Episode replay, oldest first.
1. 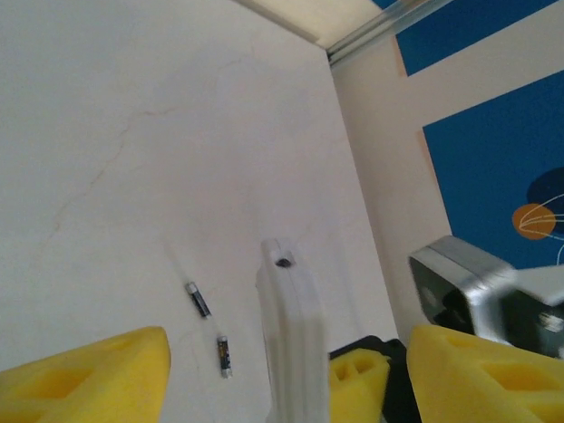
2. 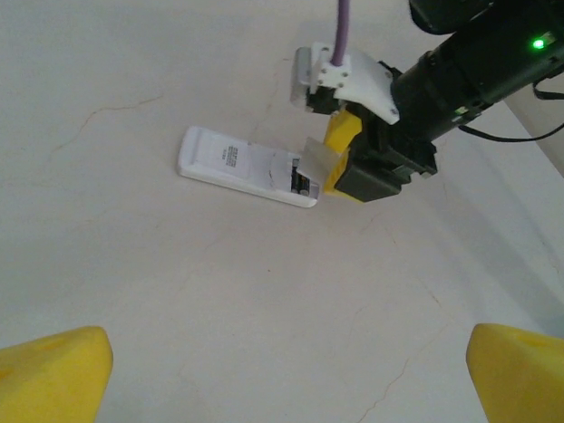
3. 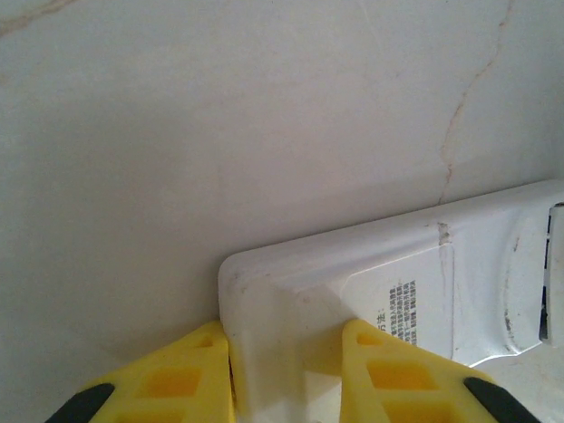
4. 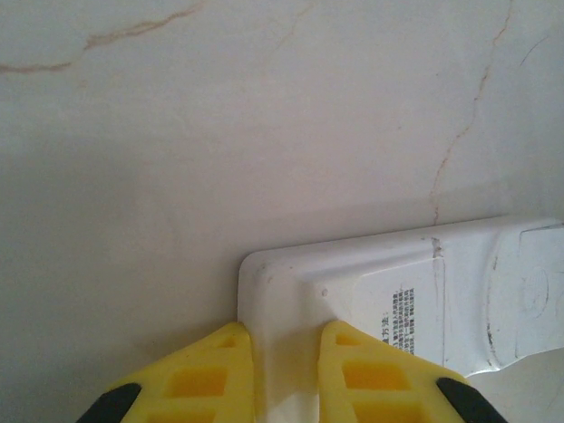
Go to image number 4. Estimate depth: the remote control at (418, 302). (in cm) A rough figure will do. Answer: 11
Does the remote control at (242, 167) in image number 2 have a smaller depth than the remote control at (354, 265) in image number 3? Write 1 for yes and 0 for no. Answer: 0
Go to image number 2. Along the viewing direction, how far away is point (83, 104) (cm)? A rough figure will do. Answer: 33
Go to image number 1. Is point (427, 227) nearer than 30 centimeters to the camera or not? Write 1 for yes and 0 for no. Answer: 0
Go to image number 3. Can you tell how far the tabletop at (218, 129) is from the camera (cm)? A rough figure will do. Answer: 8
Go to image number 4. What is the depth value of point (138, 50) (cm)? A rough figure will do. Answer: 8
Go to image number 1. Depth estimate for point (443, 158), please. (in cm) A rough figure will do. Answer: 69
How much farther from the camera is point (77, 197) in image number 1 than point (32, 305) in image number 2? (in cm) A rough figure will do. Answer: 8
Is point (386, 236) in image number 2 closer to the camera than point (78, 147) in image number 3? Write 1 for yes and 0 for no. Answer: 0
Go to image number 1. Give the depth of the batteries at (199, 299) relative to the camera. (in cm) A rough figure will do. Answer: 38
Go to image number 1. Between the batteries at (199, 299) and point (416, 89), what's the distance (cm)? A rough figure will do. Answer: 61
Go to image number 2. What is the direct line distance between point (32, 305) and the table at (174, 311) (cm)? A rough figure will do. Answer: 9
